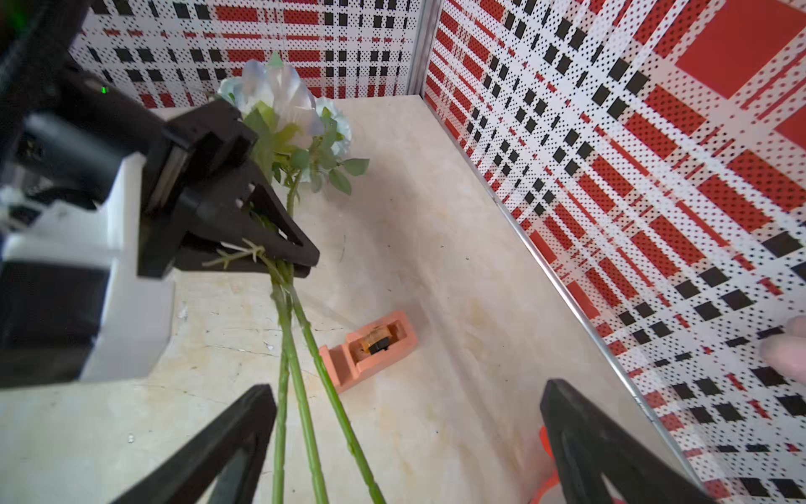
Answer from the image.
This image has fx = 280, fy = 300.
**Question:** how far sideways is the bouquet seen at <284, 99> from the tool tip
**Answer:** 104 mm to the left.

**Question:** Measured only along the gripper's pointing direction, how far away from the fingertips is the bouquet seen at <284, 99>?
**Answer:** Approximately 198 mm.

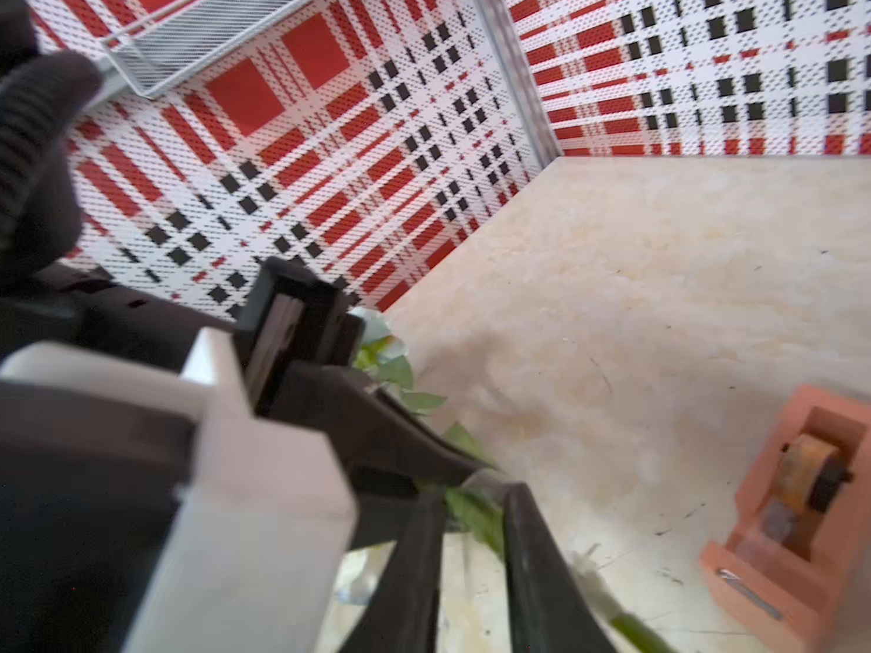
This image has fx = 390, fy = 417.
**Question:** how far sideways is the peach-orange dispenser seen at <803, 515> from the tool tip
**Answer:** 166 mm to the right.

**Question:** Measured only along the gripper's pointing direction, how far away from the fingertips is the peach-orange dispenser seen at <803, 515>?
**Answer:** Approximately 69 mm.

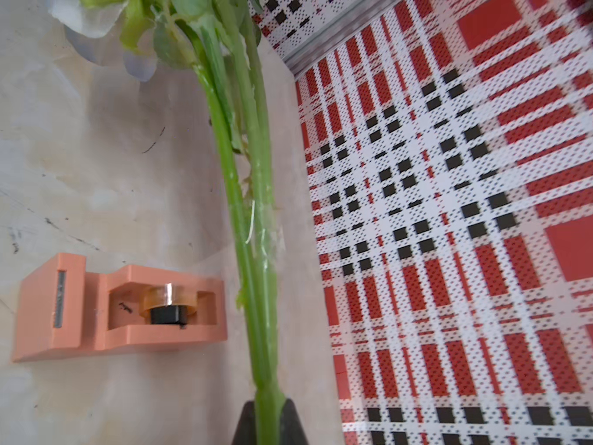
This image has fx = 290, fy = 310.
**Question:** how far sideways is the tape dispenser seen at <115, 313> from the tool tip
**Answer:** 98 mm to the left.

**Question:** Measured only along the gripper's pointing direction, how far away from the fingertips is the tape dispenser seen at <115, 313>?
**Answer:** Approximately 91 mm.

